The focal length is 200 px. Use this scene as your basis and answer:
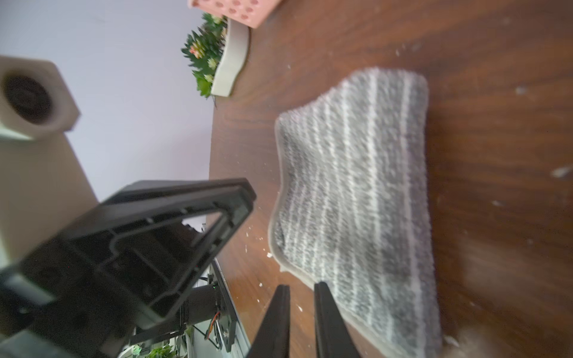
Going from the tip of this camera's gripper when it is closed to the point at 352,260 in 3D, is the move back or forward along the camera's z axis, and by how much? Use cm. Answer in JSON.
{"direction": "forward", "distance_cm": 2.3}

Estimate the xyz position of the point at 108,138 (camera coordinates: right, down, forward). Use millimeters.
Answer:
(-486, -102, 526)

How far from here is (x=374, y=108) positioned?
0.087 metres

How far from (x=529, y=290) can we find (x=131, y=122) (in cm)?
73.3

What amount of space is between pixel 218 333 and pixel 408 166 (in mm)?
482

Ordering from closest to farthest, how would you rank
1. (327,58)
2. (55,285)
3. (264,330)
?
(264,330) → (55,285) → (327,58)

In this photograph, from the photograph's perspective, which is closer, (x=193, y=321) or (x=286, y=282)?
(x=286, y=282)

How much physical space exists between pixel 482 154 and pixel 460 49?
0.045m

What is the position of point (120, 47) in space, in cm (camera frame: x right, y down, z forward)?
(-44.6, -31.8, 51.7)

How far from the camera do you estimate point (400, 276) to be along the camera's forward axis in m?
0.094

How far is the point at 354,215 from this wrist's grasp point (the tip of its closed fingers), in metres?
0.050

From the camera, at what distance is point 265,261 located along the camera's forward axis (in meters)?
0.259

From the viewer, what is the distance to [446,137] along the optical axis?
9.4cm

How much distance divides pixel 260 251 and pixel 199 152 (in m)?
0.484

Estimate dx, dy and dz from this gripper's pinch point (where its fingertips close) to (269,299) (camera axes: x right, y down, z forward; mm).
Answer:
(-30, 88, 154)

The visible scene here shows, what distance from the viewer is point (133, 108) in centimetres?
54.5

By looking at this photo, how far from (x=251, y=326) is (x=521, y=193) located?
328mm

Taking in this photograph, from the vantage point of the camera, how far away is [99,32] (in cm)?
49.4

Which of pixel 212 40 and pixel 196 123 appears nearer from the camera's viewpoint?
pixel 212 40

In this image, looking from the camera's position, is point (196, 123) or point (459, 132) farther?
point (196, 123)

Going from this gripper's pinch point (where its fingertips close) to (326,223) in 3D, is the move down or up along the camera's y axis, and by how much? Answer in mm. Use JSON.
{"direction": "up", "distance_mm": 23}

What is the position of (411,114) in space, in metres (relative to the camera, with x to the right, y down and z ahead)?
(0.050, -0.026, 0.084)

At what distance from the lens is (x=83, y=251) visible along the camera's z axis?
0.314ft

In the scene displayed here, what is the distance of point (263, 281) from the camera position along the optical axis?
26.0cm

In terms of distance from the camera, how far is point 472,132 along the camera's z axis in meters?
0.086

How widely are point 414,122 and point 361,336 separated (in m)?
0.120

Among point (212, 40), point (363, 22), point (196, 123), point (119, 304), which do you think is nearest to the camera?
point (119, 304)
